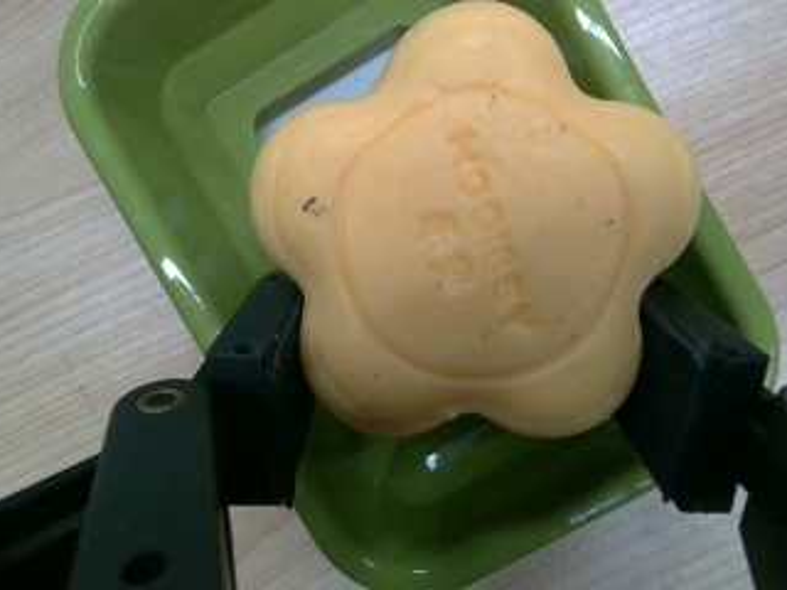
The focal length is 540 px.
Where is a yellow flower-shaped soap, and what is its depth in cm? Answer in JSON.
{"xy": [478, 197], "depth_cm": 6.3}
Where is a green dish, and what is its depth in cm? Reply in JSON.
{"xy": [426, 507], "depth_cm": 12.3}
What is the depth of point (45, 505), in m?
0.06
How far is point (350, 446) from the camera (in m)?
0.12
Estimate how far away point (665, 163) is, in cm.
6.7
